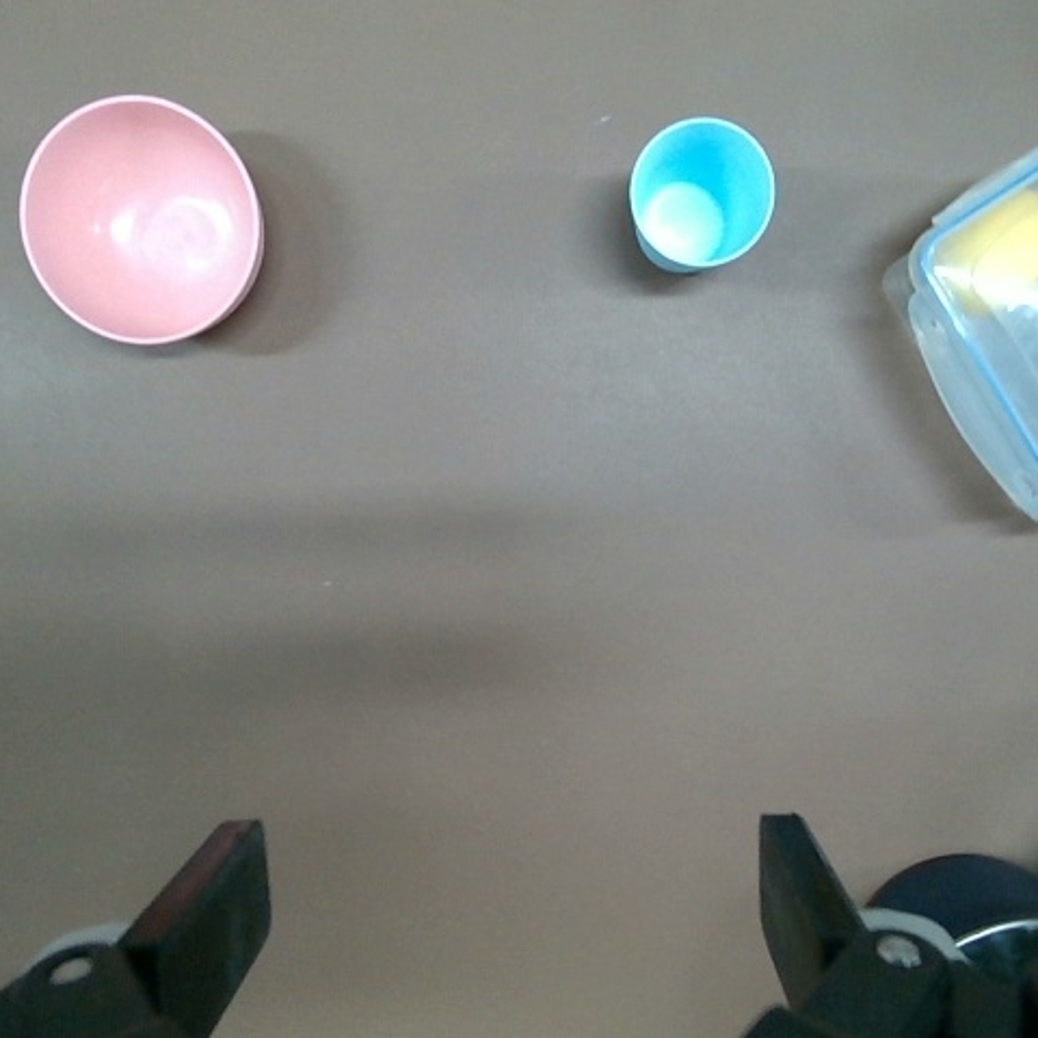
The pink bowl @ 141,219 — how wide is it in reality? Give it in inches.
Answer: Best guess: 5.3 inches.
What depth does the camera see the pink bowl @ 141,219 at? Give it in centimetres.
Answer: 50.0 centimetres, roughly.
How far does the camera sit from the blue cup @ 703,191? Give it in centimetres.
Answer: Close to 50.9 centimetres.
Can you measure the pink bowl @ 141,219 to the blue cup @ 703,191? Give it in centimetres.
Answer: ~34.1 centimetres
